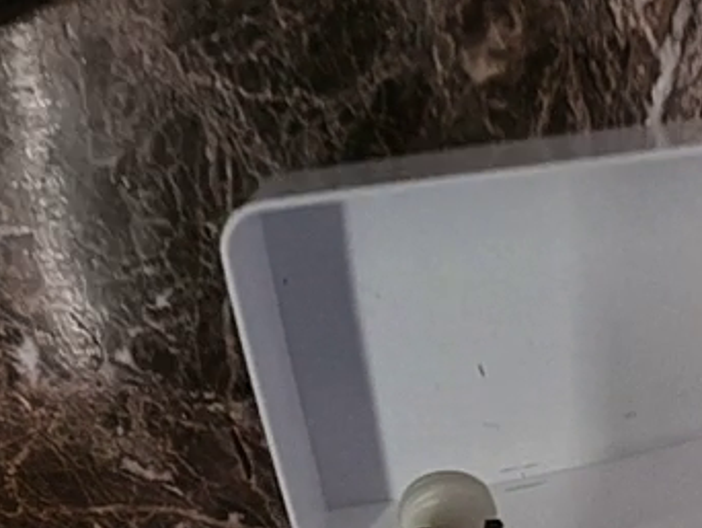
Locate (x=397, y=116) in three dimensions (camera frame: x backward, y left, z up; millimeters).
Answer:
(-168, -11, 36)

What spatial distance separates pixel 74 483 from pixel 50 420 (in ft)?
0.075

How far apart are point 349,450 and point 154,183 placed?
0.090 meters

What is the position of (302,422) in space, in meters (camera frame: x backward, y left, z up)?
(-0.189, 0.014, -0.043)

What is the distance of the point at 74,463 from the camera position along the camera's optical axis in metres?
0.200

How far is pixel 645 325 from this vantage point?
18.3 centimetres

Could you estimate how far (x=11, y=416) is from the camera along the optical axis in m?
0.195

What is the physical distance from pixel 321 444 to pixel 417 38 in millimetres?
112

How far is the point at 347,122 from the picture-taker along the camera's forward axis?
0.169 metres

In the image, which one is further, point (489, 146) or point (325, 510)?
point (325, 510)

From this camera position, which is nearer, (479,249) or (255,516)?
(479,249)

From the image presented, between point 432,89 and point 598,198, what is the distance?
0.051 m

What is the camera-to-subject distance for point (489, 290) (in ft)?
0.588

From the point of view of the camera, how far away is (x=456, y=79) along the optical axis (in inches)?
6.48

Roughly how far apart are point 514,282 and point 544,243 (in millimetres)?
13

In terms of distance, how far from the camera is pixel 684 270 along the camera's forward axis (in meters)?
0.177

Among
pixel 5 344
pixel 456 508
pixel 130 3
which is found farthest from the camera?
pixel 5 344

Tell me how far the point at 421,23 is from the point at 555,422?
115 millimetres

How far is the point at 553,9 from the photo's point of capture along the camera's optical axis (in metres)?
0.159

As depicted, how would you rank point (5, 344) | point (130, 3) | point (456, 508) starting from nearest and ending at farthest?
point (456, 508)
point (130, 3)
point (5, 344)

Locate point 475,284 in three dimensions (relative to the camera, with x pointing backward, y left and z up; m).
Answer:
(-0.179, -0.032, -0.005)

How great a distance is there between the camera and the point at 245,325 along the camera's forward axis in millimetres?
144

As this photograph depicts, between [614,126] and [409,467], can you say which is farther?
[409,467]
